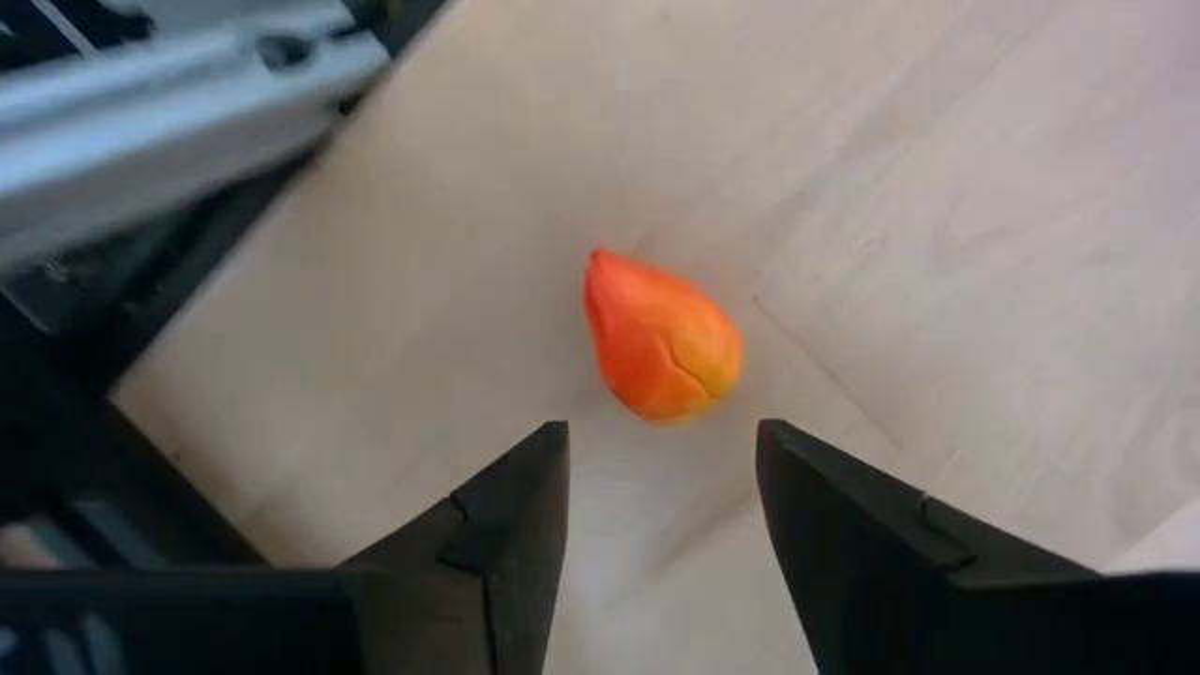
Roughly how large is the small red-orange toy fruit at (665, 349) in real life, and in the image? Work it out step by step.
Physical span ~ 3.3 cm
Endpoints: (587, 271), (716, 400)
Span in pixels = sqrt((716 - 587)**2 + (400 - 271)**2) = 182 px
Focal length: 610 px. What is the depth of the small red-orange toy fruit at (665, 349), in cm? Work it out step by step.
Depth = focal length * physical span / span in pixels = 610 * 3.3 / 182 = 11.1 cm
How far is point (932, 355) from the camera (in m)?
0.123
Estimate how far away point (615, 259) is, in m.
0.114
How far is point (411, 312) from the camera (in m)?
0.134
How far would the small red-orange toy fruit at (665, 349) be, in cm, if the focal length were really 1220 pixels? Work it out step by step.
Depth = focal length * physical span / span in pixels = 1220 * 3.3 / 182 = 22.1 cm
